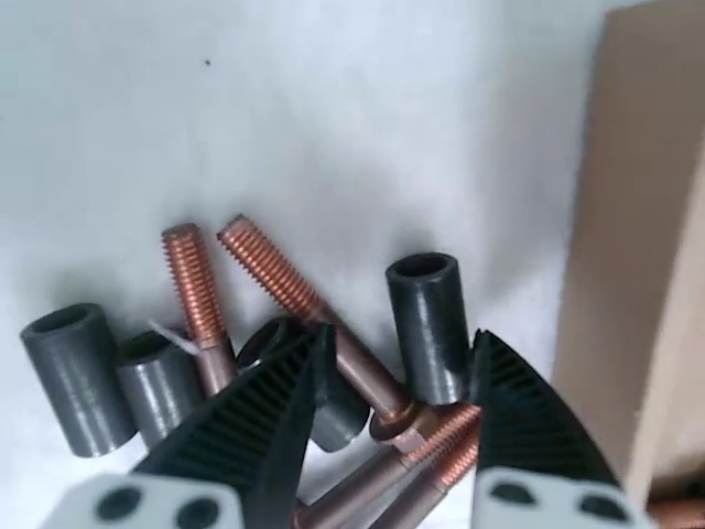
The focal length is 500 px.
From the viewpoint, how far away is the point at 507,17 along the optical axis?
11.6cm

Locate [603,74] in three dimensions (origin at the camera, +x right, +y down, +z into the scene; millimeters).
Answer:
(56, -45, 117)

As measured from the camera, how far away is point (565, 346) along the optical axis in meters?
0.138

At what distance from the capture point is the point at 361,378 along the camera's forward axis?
128mm

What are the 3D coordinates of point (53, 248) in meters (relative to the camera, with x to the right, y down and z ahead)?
(-0.075, -0.004, 0.121)

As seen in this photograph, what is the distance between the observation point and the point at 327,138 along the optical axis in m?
0.120

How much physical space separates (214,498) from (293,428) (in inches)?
1.16

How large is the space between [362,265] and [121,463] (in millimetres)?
91

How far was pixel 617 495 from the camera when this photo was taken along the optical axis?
3.02 inches

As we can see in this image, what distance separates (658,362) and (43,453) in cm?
15.8

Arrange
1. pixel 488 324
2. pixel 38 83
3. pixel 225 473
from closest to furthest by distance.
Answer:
pixel 225 473 → pixel 38 83 → pixel 488 324

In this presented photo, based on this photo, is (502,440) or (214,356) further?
(214,356)

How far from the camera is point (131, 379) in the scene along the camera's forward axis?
119mm

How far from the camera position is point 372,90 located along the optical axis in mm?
118

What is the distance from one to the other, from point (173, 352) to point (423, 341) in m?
0.061

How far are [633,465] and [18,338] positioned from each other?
15.0 cm

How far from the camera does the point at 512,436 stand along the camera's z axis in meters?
0.089

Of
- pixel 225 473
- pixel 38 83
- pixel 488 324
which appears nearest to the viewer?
pixel 225 473

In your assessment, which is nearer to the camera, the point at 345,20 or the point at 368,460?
the point at 345,20

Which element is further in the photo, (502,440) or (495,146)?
(495,146)

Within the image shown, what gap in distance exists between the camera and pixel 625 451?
10.8 cm

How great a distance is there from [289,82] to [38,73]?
0.054 metres

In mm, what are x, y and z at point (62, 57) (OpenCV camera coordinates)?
(-65, -45, 108)
